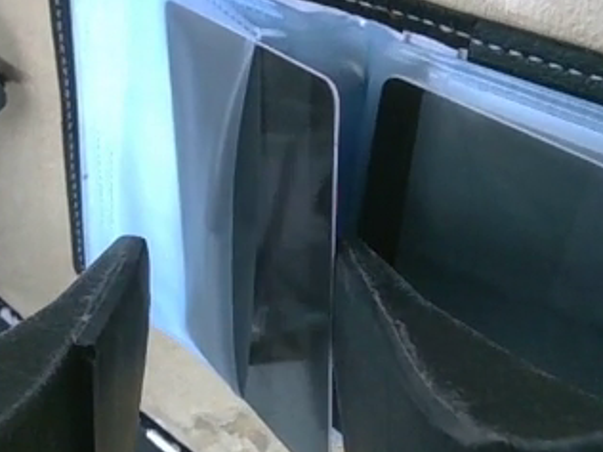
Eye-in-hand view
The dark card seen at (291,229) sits 16.1 centimeters from the camera.
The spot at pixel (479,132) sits 13.2 centimeters from the camera.
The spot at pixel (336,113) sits 14.3 centimeters from the camera.
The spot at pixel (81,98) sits 19.4 centimeters from the camera.
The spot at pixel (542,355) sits 14.2 centimeters from the camera.
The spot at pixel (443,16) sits 12.9 centimeters from the camera.
